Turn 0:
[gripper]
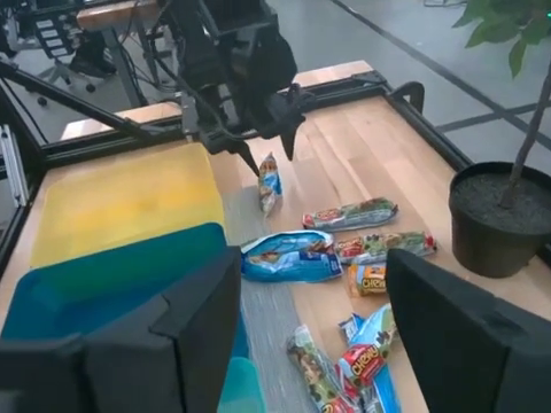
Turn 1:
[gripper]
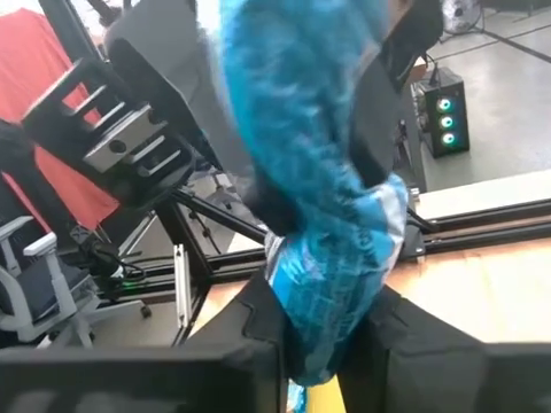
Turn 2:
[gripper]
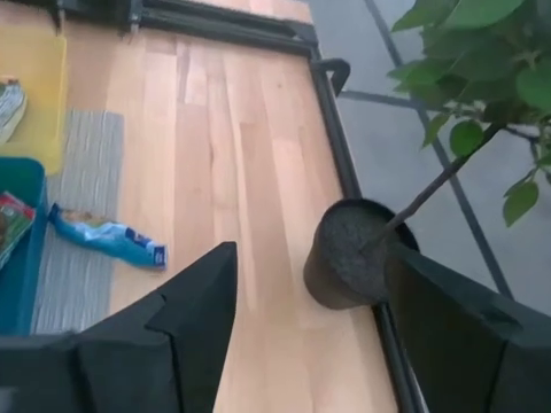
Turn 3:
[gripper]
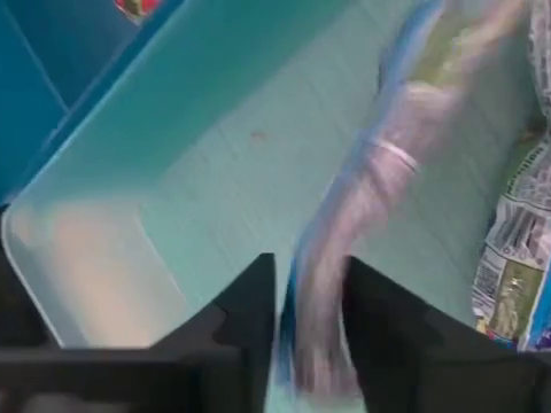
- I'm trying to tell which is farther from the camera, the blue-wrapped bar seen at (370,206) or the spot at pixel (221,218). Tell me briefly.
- My answer is the spot at pixel (221,218).
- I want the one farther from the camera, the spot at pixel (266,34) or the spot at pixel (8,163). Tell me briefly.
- The spot at pixel (8,163) is the farther one.
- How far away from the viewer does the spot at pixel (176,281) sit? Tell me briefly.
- I'd say 21.1 cm.
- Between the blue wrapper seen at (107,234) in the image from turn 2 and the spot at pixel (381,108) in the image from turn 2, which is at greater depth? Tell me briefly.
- The spot at pixel (381,108) in the image from turn 2, I'd say.
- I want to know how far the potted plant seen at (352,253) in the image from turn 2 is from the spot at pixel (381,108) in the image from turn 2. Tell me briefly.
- ~180.7 cm
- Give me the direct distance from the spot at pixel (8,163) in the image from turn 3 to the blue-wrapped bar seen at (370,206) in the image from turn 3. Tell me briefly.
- I'd say 17.7 cm.
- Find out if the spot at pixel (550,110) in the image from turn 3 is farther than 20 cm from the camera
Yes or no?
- No
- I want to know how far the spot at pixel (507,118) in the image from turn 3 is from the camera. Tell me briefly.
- Somewhere near 12.7 cm.
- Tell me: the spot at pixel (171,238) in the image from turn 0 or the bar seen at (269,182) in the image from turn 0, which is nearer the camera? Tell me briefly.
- It's the spot at pixel (171,238) in the image from turn 0.
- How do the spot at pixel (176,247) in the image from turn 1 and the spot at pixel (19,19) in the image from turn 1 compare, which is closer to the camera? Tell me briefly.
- Looks like the spot at pixel (176,247) in the image from turn 1.
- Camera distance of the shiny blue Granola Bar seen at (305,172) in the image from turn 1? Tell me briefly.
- The depth is 5.8 cm.
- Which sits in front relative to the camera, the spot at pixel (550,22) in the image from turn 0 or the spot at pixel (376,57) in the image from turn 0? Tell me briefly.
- The spot at pixel (550,22) in the image from turn 0 is closest.
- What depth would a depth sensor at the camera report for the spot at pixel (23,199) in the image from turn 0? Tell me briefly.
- It's 65.9 cm away.
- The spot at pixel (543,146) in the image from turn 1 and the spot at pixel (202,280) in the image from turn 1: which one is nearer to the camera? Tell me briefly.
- the spot at pixel (202,280) in the image from turn 1
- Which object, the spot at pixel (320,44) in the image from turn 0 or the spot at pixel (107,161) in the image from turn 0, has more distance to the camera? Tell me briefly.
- The spot at pixel (320,44) in the image from turn 0 lies farther out.
